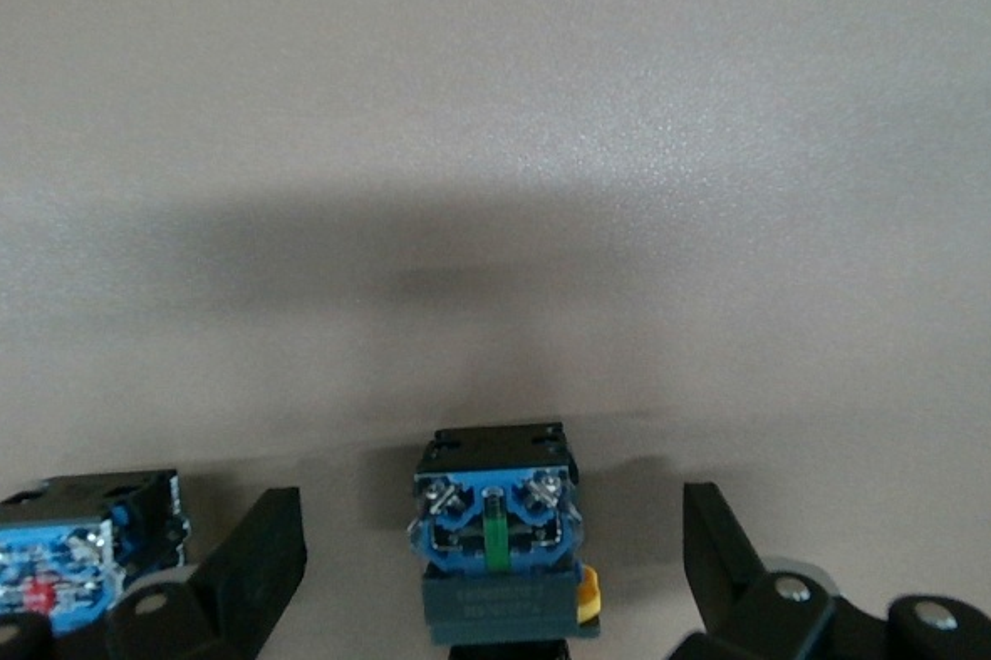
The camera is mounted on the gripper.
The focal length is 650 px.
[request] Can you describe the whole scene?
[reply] A black gripper reaches in from the bottom of the view over a plain greyish surface. Two small black and blue components are near the bottom, one in the middle and one at the left edge partly hidden by a finger. Soft shadows fall across the otherwise empty surface.
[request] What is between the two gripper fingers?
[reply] A small component with a green strip
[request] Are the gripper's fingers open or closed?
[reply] The gripper's fingers are open, with a wide gap between them.
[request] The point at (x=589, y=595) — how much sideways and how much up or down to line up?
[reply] The move is 0.023 meters right and 0.014 meters down.
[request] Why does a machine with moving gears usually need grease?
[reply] Grease reduces friction between the gears so they wear out more slowly.
